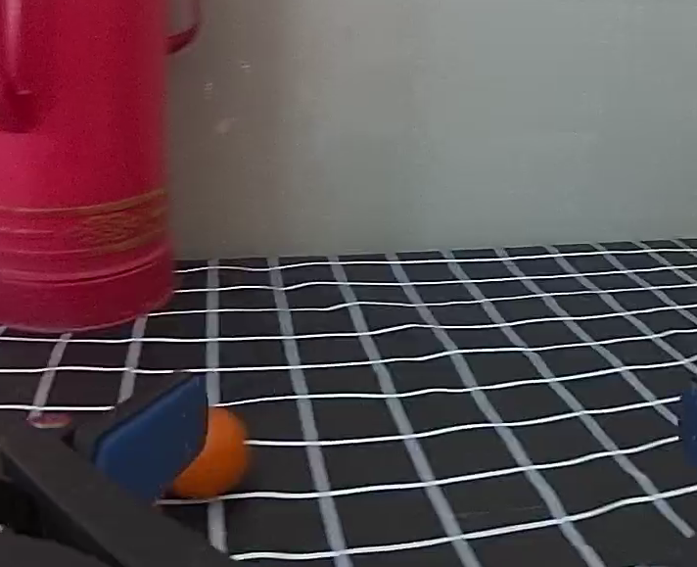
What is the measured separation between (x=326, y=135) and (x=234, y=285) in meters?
0.142

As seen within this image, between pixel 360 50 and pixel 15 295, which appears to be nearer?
pixel 15 295

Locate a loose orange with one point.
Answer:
(213, 453)

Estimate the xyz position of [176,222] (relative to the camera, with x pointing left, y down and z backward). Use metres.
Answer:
(0.135, -0.046, -0.561)

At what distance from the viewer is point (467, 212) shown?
603 mm

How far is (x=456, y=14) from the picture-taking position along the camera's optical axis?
54.8 centimetres

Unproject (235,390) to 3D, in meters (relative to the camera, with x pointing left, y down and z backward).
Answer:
(0.059, 0.056, -0.376)

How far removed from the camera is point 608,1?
565 millimetres

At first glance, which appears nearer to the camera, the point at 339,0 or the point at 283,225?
the point at 339,0

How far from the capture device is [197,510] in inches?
11.01

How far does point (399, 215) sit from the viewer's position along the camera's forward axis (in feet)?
1.945

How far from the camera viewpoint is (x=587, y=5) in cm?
56.3

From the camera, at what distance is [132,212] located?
1.425 ft

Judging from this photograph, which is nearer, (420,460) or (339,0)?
(420,460)

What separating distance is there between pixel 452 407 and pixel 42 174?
26.4 centimetres

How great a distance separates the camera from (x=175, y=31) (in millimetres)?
490

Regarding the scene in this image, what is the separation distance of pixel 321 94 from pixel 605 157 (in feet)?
0.847

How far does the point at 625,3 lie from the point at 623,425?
15.76 inches
